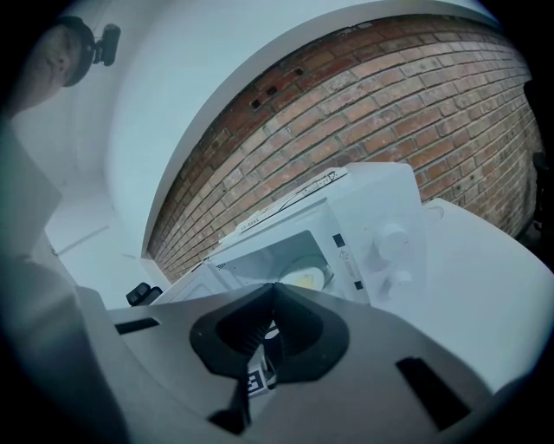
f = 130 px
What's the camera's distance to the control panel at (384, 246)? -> 4.4 in or so.
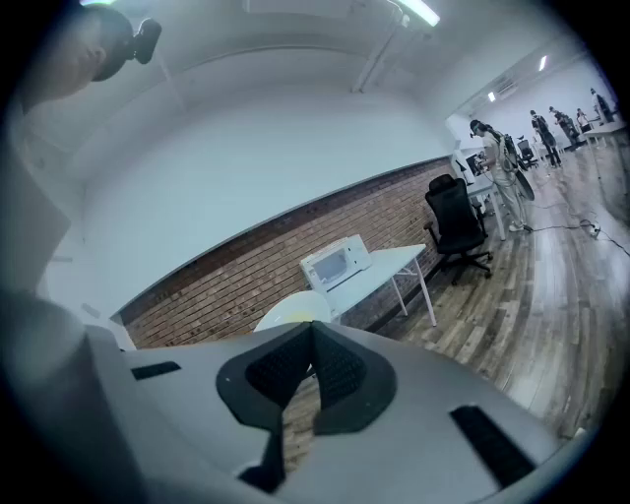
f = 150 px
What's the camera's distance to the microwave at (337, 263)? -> 42.8 in or so.
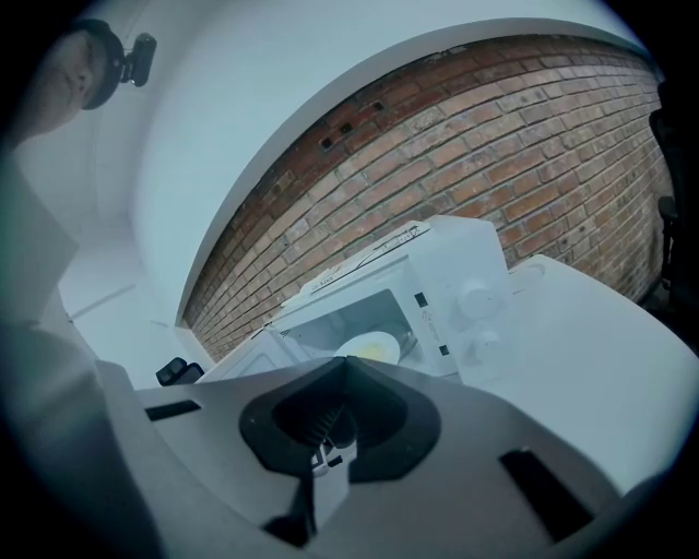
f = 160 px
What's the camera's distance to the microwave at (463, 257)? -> 6.0 in or so.
